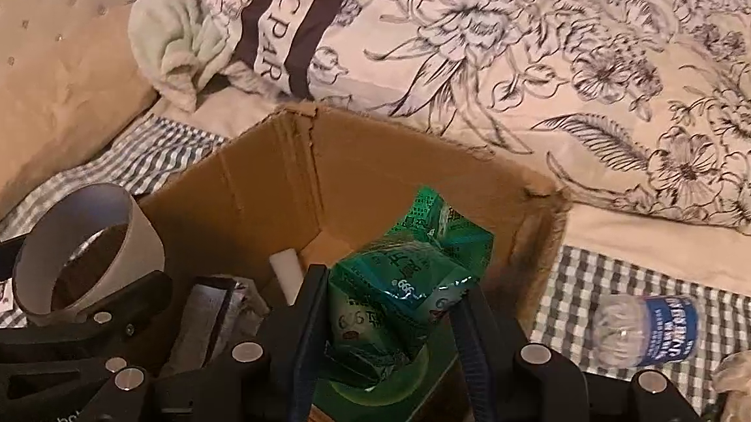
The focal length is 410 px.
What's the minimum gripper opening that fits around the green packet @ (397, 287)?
Approx. 3.0 centimetres.

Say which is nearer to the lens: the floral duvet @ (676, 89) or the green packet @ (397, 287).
The green packet.

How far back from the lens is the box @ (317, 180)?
Approx. 36.2 centimetres.

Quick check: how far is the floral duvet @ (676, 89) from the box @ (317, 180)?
Approx. 40.7 centimetres.

